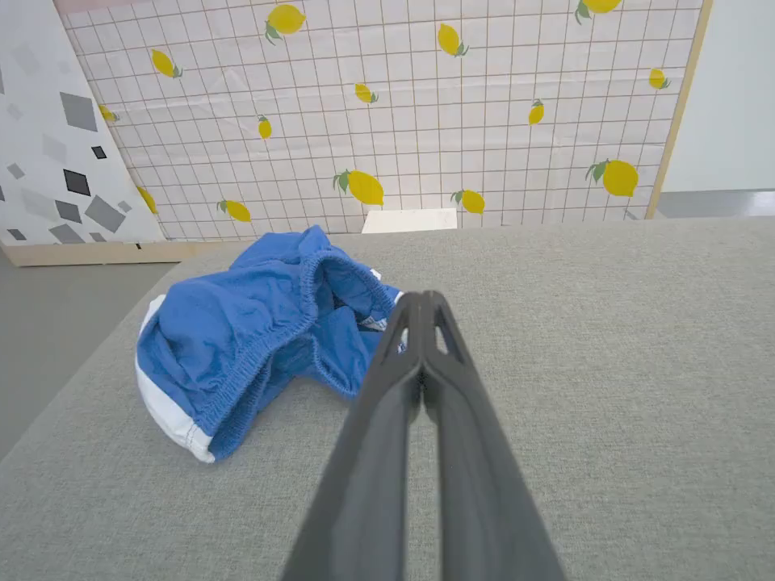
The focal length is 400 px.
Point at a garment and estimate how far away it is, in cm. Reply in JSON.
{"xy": [259, 323], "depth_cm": 24.6}
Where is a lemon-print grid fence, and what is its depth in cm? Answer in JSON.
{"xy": [324, 98], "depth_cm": 84.2}
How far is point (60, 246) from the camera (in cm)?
114.4
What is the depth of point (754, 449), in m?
0.216
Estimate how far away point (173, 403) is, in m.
0.238
